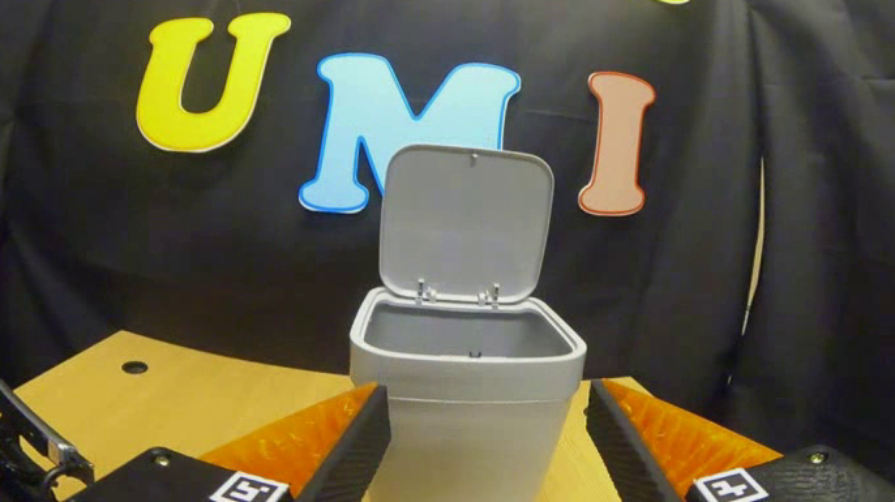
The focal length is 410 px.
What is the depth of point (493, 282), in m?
0.49
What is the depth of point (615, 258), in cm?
77.6
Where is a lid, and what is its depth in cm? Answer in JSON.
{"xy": [467, 194], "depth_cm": 46.0}
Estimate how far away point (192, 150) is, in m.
0.57
